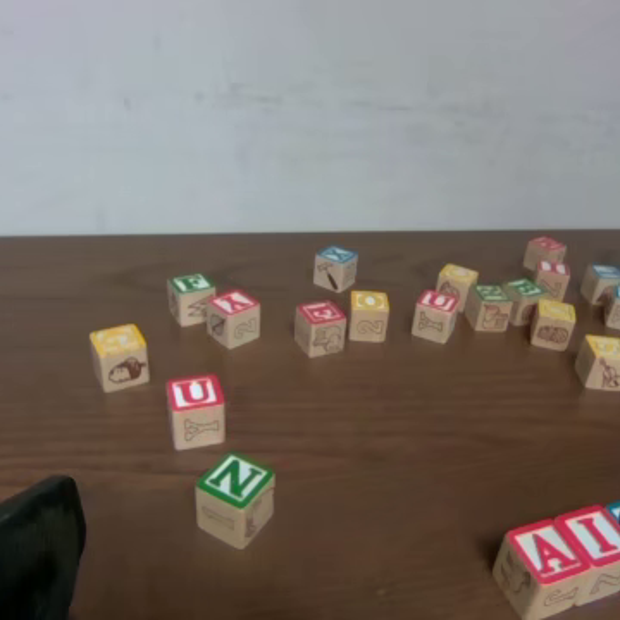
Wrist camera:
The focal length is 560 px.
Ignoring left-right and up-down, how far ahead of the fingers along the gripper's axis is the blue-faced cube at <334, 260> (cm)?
Around 40.4 cm.
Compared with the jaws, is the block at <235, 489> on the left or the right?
Left.
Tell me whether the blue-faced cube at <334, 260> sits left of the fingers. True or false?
True.
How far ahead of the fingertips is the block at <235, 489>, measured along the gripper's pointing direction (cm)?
Around 13.6 cm.
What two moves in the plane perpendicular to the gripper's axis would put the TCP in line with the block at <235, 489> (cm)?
5.5 cm left and 12.7 cm down.
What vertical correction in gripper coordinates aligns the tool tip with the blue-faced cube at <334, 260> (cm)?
11.1 cm down.
